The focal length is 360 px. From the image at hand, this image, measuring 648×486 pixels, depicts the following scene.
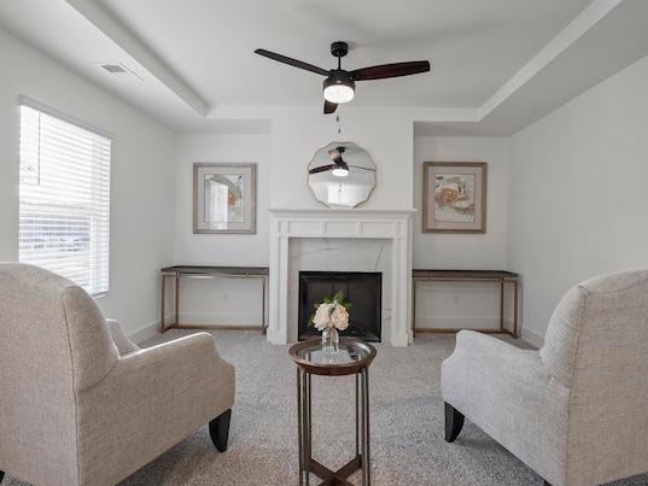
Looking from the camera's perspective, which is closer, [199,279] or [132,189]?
[132,189]

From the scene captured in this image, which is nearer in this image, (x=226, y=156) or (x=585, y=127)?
(x=585, y=127)

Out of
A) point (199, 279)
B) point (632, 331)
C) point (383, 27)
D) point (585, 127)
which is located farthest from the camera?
point (199, 279)

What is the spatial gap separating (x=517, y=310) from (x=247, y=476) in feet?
11.8

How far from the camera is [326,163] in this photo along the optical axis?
399 cm

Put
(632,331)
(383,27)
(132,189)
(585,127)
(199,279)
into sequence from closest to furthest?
(632,331) → (383,27) → (585,127) → (132,189) → (199,279)

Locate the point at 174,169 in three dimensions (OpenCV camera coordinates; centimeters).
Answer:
(-186, -92, 461)

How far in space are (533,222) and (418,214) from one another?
1285mm

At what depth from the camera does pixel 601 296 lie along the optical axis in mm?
1244

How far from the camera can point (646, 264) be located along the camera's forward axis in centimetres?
245

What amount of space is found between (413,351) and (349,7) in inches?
120

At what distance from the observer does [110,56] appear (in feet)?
8.69

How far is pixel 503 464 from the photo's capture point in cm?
181

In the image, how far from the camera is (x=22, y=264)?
136 centimetres

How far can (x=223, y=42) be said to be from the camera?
2679 millimetres

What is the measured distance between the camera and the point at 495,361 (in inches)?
63.4

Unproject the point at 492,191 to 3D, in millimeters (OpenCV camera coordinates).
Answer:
(2124, -654, 4469)

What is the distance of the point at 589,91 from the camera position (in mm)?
2995

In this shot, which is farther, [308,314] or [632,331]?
[308,314]

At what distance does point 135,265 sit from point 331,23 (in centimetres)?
300

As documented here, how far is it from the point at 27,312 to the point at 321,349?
3.87ft

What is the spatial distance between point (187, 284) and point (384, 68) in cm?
345

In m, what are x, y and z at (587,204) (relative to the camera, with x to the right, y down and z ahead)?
(2.27, -0.33, 3.04)
